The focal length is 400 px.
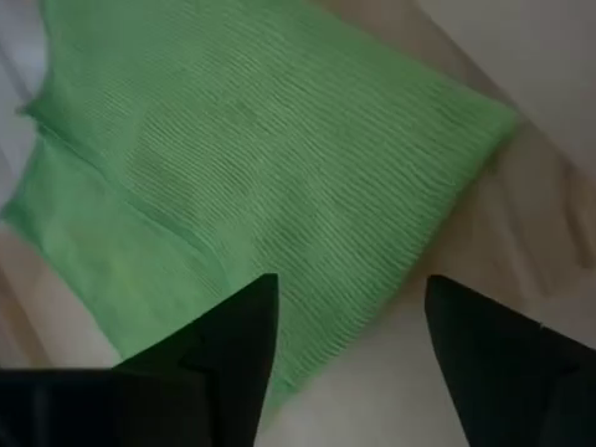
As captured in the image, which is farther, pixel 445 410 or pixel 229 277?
pixel 229 277

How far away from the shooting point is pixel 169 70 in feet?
0.598

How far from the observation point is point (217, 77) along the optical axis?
0.549 ft

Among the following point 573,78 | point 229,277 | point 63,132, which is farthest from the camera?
point 63,132

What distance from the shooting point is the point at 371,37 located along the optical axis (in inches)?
5.19

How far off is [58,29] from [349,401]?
0.771ft

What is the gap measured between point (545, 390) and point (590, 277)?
0.064 metres

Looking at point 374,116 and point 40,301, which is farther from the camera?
point 40,301

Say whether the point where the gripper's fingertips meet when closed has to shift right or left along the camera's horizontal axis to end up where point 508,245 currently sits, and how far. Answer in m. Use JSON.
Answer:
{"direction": "right", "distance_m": 0.045}

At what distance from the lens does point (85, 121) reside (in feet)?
0.703

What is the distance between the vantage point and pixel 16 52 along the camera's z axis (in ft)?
0.862

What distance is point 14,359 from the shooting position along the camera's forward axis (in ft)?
1.033

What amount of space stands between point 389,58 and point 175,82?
0.323 ft

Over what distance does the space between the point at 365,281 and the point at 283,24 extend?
9.8 centimetres

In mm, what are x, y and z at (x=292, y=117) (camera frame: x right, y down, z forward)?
(-2, -39, 148)

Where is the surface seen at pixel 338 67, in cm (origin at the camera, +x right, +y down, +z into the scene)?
(1.4, -5.3, 13.7)

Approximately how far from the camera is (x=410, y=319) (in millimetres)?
134

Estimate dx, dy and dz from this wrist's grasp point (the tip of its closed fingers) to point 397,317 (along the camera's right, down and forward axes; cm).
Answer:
(1.7, 1.2, 2.9)

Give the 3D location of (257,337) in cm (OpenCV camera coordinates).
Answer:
(-0.8, 2.3, 8.3)

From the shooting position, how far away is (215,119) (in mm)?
170

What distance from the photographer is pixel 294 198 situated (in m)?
0.149

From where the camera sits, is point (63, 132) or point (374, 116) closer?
point (374, 116)

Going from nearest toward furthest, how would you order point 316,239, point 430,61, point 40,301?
point 430,61 < point 316,239 < point 40,301

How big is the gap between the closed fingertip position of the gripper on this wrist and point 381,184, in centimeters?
4.1

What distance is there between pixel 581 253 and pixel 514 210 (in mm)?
21

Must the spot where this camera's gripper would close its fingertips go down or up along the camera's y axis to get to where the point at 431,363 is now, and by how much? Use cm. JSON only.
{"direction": "down", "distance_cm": 2.7}

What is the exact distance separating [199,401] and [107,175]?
0.603ft
